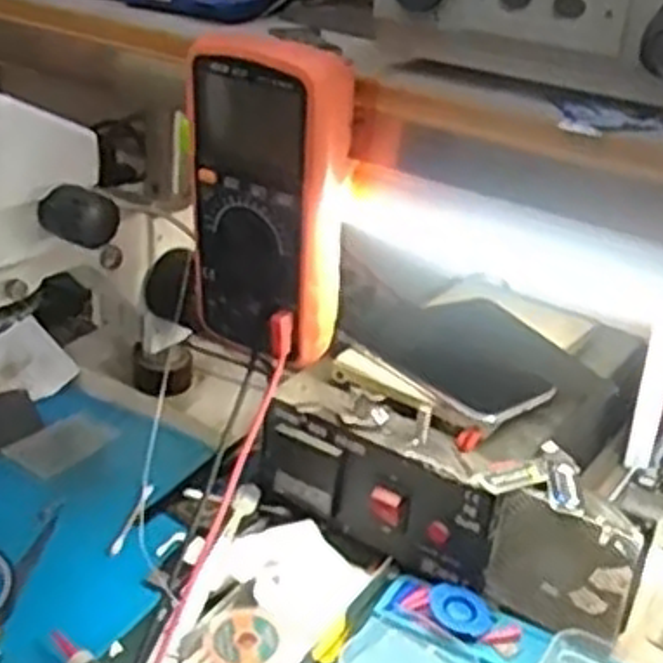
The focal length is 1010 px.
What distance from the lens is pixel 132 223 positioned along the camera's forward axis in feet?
2.153

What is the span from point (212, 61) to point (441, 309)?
0.284 m

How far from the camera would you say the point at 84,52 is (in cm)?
72.2

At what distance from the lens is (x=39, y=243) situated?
572 mm

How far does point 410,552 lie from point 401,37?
0.307 m

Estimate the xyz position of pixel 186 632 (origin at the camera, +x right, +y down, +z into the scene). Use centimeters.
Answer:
(-8.0, 16.6, 56.8)

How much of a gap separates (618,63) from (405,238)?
33.9cm

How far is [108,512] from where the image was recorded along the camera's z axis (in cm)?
65.7

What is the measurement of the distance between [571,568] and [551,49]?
292 mm

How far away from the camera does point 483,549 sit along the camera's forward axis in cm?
59.4

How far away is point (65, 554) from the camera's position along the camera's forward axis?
63.0 cm

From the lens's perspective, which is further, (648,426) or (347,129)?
(648,426)

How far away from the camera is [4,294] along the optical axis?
0.576m

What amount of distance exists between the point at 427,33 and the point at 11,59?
0.329 meters

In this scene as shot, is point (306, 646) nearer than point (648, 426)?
Yes

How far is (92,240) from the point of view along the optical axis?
1.839 ft

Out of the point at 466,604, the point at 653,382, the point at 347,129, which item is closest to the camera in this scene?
the point at 347,129

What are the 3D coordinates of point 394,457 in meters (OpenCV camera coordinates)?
(0.038, 0.075, 0.615)

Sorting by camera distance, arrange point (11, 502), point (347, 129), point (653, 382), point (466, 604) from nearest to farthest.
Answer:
point (347, 129), point (466, 604), point (11, 502), point (653, 382)

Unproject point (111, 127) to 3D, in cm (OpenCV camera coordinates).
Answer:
(-22.0, -20.5, 100.3)

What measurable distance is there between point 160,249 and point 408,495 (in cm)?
23.4

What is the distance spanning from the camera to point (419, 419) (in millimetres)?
611

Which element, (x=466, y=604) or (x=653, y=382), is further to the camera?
(x=653, y=382)
